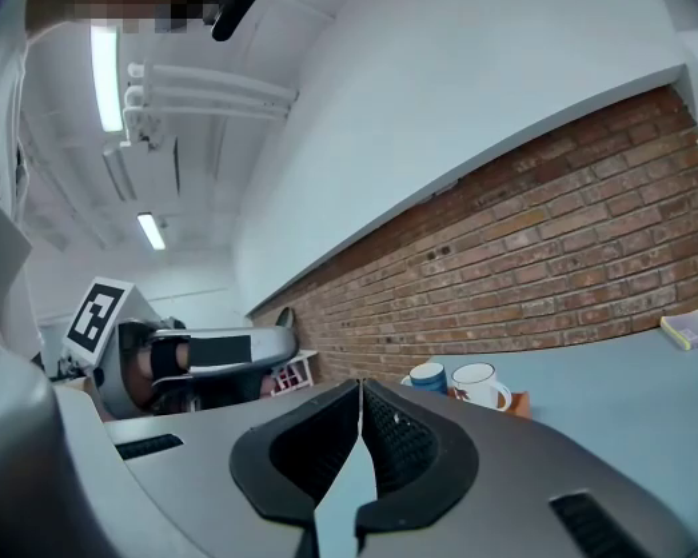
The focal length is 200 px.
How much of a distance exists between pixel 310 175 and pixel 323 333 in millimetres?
1177

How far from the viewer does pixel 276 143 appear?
166.5 cm

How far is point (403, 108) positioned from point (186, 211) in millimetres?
3647

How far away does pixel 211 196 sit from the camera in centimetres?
269.6

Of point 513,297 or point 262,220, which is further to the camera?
point 262,220

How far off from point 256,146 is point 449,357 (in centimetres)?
278.1

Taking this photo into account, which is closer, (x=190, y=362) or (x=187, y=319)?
(x=190, y=362)

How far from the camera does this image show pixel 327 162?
1070 mm

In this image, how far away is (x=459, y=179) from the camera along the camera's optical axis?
2.157ft

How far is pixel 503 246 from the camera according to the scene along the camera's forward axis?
1.885ft

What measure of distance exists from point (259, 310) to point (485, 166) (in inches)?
136.56

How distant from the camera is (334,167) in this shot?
1.027m

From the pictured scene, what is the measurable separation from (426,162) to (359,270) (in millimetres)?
688

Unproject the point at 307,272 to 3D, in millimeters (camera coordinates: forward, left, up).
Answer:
(1684, 348, 51)

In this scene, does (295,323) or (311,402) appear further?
(295,323)

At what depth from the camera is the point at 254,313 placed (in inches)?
139.46

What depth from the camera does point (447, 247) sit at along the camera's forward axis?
0.740 m

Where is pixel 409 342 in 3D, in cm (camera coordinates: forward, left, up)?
(94.4, -29.5, -31.4)

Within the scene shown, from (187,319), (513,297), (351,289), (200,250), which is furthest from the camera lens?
(200,250)

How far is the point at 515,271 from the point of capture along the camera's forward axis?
551 millimetres

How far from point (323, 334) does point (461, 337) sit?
112.2cm

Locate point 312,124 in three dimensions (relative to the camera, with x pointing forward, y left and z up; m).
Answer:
(1.157, 0.249, 1.027)

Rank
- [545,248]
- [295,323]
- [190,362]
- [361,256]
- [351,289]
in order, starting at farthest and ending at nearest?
[295,323]
[351,289]
[361,256]
[545,248]
[190,362]
